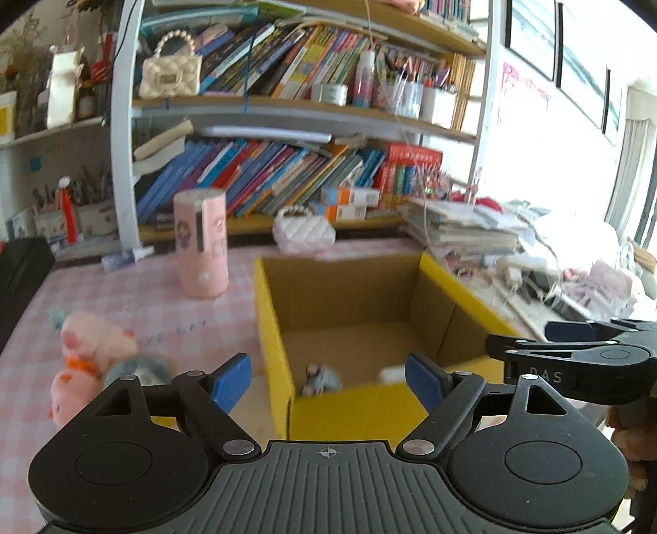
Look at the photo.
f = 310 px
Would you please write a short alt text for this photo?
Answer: A black gripper reaches over a cluttered desk with soft toys, an open box and shelves of books behind.
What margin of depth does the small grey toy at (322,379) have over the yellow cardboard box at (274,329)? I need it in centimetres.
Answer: 8.5
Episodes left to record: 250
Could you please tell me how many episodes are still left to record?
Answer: 250 episodes
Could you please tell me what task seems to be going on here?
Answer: Small toys seem to be getting moved into or out of an open box on a desk.
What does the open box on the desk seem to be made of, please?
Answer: Cardboard
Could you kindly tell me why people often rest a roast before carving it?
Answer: Resting helps the meat hold on to its juices when it is cut.
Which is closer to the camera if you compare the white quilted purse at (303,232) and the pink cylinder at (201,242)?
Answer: pink cylinder
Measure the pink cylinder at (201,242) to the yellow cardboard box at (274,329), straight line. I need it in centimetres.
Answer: 24.8
